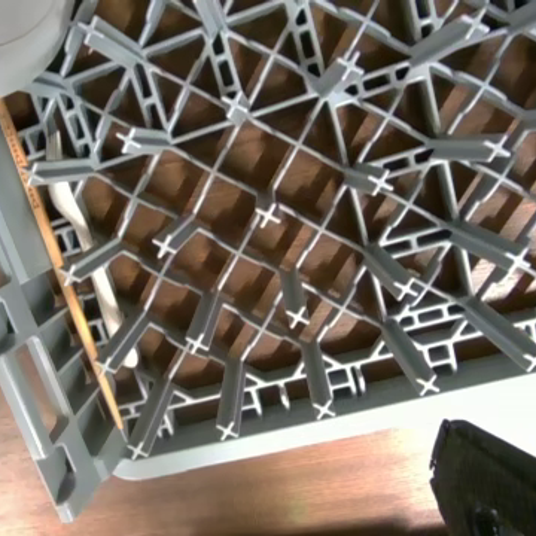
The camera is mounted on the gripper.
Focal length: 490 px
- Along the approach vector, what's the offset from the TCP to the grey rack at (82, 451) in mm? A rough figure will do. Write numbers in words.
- one hundred fifty-eight millimetres
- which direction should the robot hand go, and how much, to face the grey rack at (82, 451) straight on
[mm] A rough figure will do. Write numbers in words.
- left by eighty-one millimetres, down by one hundred sixty-three millimetres
